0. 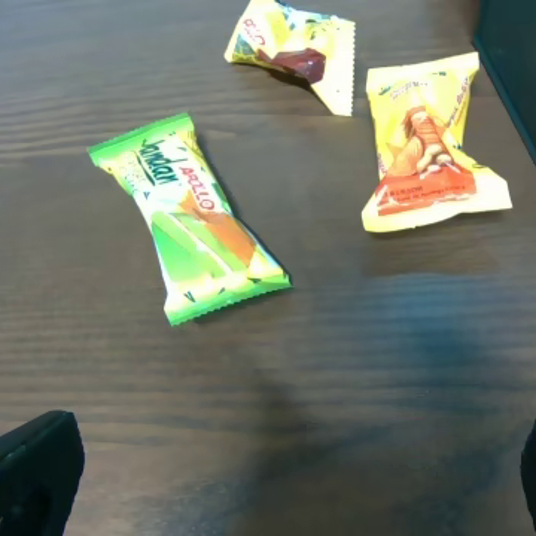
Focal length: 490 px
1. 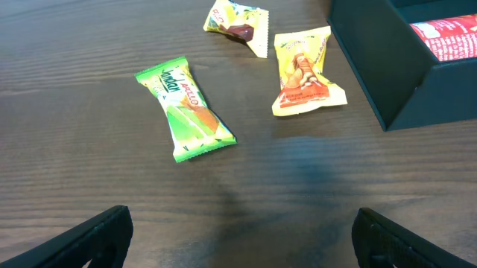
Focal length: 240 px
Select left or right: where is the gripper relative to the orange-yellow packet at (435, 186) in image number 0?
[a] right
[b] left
[b]
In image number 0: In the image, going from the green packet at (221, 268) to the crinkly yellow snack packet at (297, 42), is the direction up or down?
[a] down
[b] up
[b]
